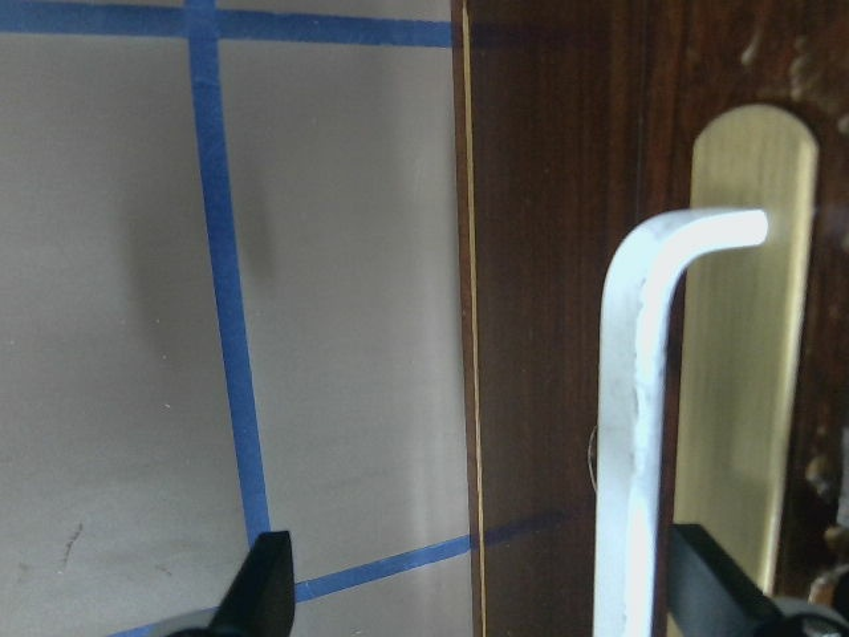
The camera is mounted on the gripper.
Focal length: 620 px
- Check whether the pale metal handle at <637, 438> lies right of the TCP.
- yes
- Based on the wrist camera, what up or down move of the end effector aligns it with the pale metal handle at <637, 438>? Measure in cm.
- up 3.5cm
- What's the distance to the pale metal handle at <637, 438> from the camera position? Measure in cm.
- approximately 13.1cm
